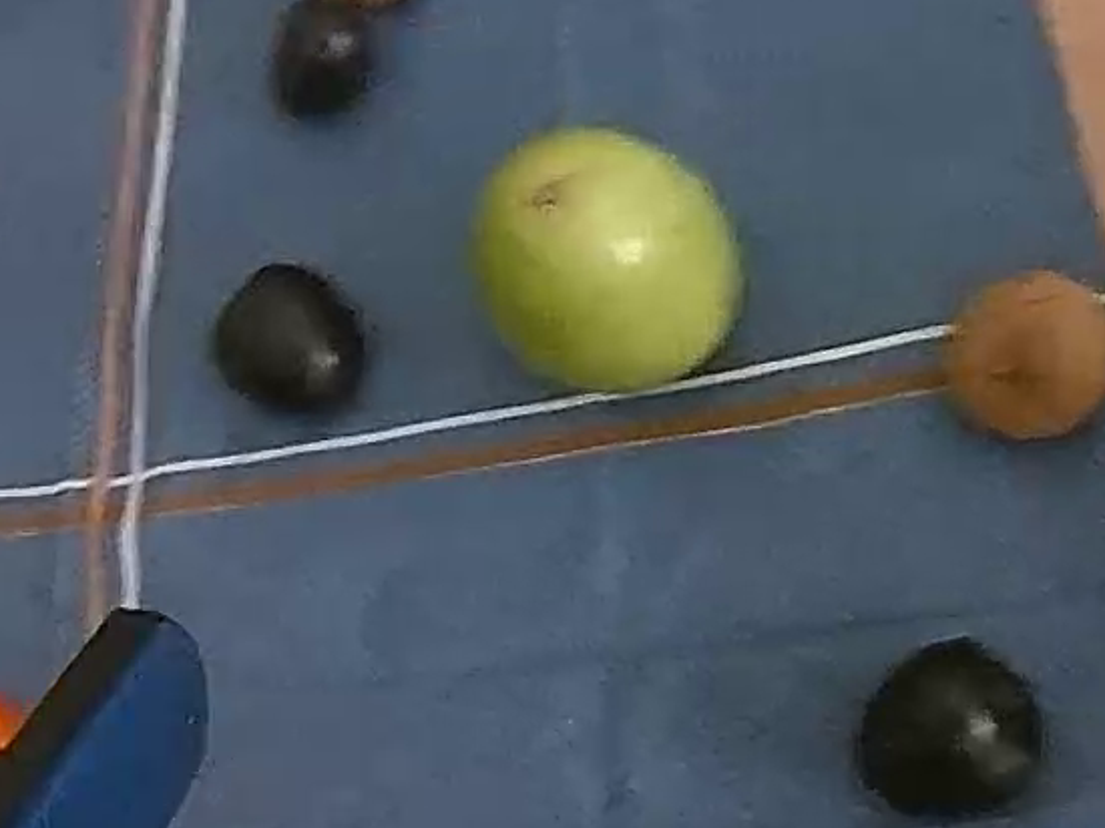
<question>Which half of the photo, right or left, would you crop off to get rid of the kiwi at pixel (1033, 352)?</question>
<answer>right</answer>
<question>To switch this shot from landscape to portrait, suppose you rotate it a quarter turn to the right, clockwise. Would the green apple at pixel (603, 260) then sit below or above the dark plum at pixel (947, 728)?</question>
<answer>above</answer>
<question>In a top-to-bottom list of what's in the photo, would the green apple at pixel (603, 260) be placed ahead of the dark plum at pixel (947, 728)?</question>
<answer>yes</answer>
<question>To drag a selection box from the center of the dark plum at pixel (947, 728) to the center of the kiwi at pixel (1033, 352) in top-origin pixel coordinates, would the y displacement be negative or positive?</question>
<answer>negative</answer>
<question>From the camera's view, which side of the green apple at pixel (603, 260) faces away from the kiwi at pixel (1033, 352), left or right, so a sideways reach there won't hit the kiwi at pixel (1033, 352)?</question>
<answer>left</answer>
